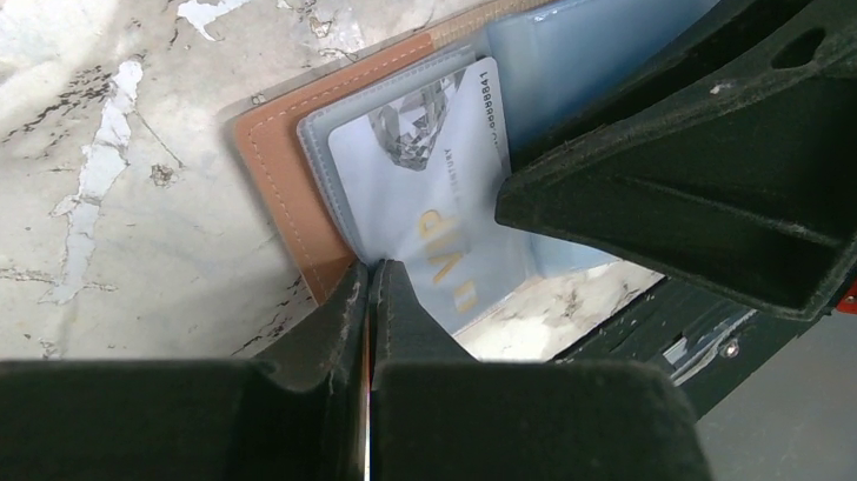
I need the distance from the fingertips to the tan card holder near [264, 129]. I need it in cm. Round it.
5 cm.
